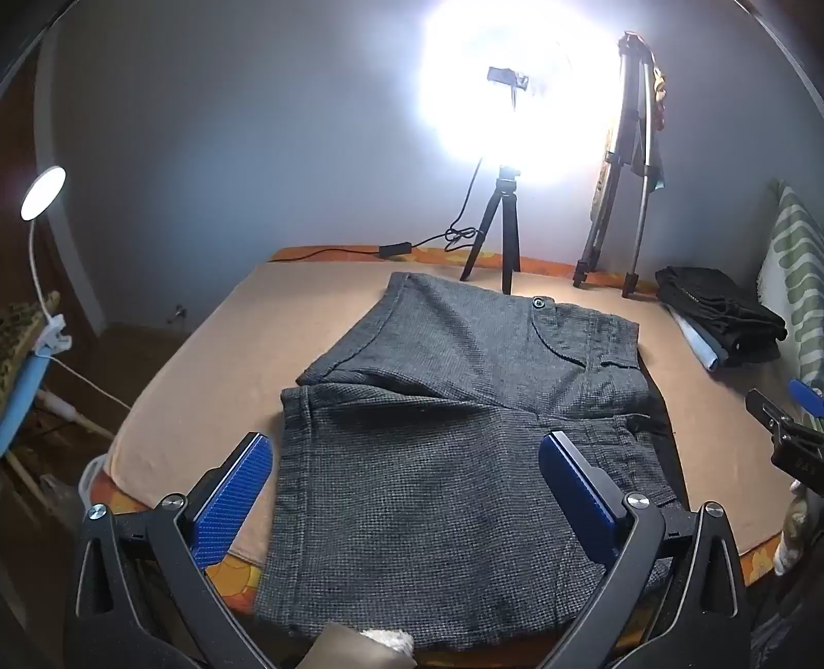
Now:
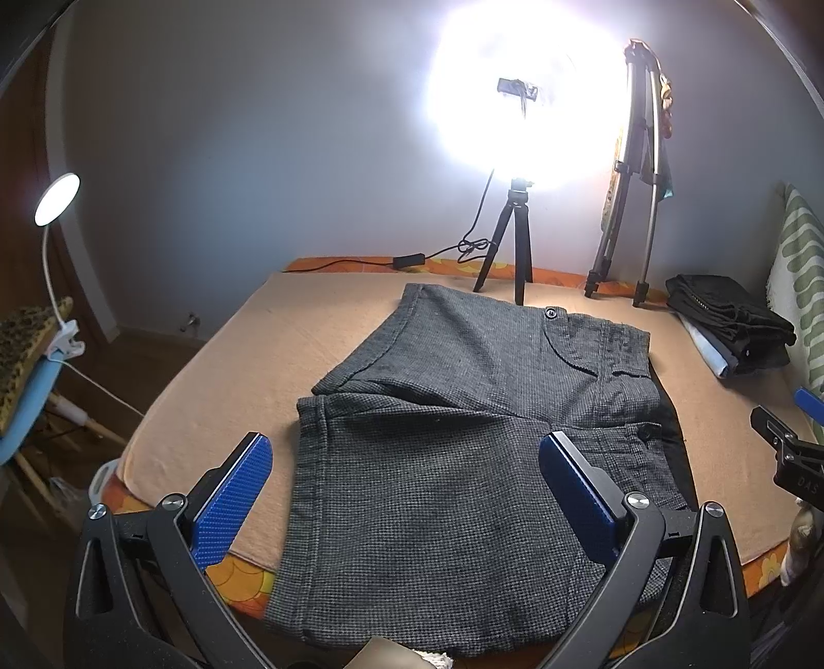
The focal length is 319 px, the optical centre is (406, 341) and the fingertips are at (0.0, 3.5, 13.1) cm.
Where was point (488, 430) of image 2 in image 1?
[474, 421]
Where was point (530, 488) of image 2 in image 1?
[516, 480]
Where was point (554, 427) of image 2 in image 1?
[541, 418]
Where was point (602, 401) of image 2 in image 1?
[590, 392]
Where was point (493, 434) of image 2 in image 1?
[479, 424]
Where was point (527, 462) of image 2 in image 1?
[513, 453]
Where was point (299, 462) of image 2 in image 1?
[284, 454]
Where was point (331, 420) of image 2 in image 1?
[315, 411]
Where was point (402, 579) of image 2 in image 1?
[388, 572]
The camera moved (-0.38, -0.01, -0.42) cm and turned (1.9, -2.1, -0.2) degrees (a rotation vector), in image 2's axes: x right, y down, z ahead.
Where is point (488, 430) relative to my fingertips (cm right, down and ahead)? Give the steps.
Same point in image 1: (474, 421)
Lens distortion: small
Corrected for the turn = (474, 421) rotated by (-1.9, 2.1, 0.2) degrees = (487, 433)
Shift in y = 433 - 430 = 3 px, too small to triangulate
Estimated depth ≈ 28.0 cm
Right of the camera ≈ 7.6 cm
Down from the camera ≈ 8.3 cm
From the fingertips = (right, down, depth) - fingertips = (7.6, 8.3, 28.0) - (0.0, 3.5, 13.1) = (7.6, 4.8, 14.9) cm
Between the fingers? no
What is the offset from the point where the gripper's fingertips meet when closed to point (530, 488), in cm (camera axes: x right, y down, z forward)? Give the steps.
Same point in image 1: (516, 480)
Lens distortion: too large to triangulate
Estimated depth ≈ 22.8 cm
Right of the camera ≈ 10.2 cm
Down from the camera ≈ 12.1 cm
From the fingertips = (right, down, depth) - fingertips = (10.2, 12.1, 22.8) - (0.0, 3.5, 13.1) = (10.2, 8.6, 9.7) cm
Between the fingers? no
